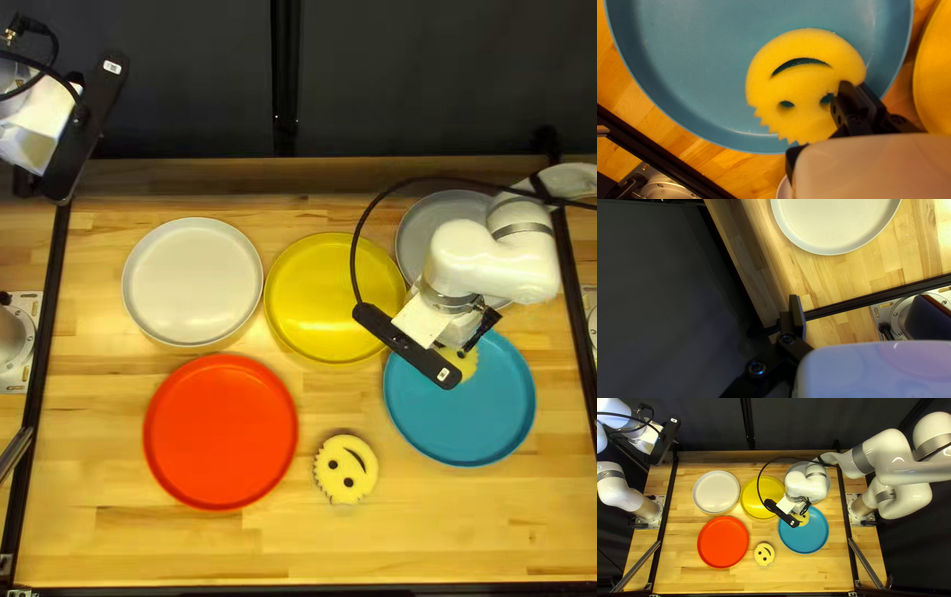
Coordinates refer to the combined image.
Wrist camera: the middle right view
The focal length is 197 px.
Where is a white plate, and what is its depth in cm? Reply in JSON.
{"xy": [835, 224], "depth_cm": 41.9}
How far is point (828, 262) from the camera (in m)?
0.46
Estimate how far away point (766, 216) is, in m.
0.44
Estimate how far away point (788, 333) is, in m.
0.11
